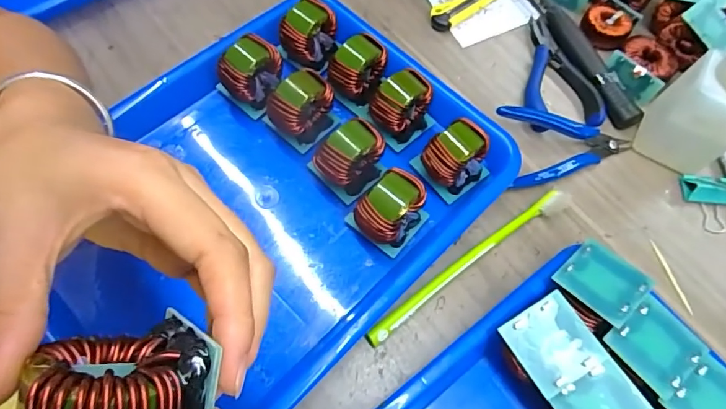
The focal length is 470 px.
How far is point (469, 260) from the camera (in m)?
0.335
